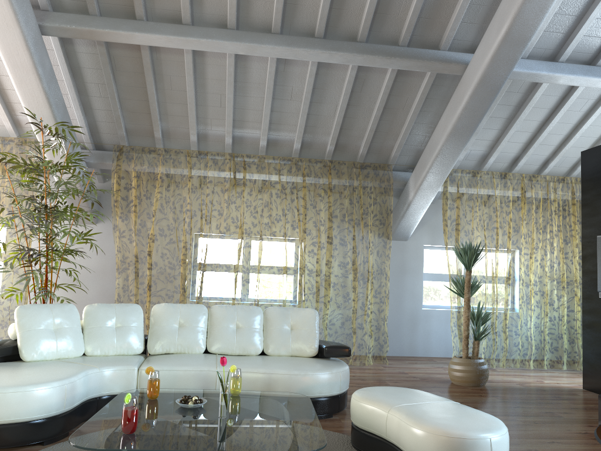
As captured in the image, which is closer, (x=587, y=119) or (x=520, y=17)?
(x=520, y=17)

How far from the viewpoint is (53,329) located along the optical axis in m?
3.96

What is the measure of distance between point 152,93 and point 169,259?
704 cm

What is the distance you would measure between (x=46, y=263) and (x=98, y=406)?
1661 millimetres

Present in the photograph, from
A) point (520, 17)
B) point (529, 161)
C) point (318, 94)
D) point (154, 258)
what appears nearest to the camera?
point (520, 17)

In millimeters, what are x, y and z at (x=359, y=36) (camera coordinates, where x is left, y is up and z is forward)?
(-581, 1859, 5127)

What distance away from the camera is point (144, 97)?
5856 millimetres

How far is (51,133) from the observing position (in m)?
5.01

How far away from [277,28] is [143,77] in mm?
1607

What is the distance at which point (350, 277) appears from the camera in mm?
12011

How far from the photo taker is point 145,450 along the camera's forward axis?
2264 mm

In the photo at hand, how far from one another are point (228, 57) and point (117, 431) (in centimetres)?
391

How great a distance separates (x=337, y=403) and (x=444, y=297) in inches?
162

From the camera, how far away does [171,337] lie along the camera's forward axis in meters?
4.30

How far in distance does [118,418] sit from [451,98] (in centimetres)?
447

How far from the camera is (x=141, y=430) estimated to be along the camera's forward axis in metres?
2.53

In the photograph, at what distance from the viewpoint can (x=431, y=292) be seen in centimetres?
772

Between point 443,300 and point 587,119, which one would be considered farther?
point 443,300

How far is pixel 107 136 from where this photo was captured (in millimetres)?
6394

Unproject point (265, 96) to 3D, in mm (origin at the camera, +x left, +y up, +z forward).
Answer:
(388, 1438, 5784)

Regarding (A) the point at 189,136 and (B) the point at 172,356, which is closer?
(B) the point at 172,356

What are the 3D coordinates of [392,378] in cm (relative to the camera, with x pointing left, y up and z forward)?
(-101, -168, 573)

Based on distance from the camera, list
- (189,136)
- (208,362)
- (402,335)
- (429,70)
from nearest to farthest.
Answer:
(208,362) → (429,70) → (189,136) → (402,335)
